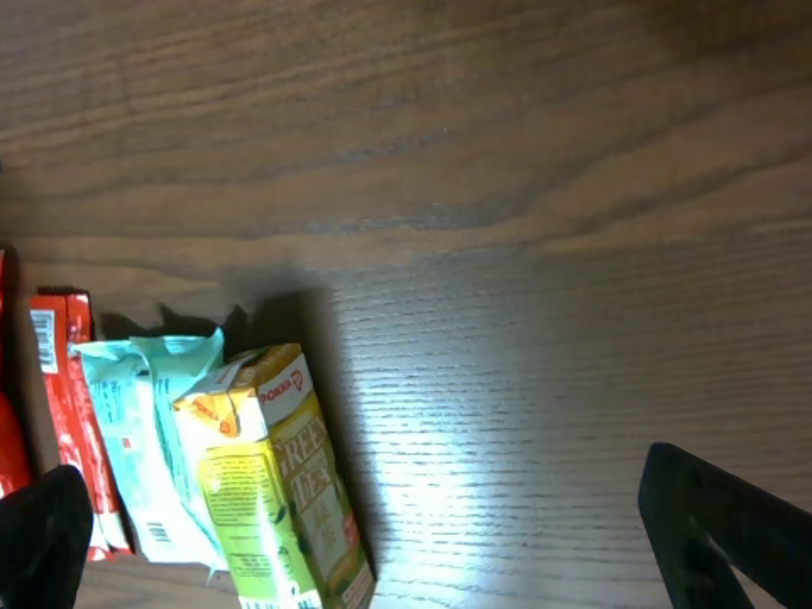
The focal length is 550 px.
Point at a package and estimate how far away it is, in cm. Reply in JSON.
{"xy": [247, 413], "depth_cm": 20.8}
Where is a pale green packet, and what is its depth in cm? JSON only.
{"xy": [142, 371], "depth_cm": 25.3}
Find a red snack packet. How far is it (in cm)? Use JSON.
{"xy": [60, 313], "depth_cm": 28.1}
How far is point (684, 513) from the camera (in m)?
0.083
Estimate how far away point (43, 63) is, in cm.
25.6
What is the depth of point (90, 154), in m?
0.261
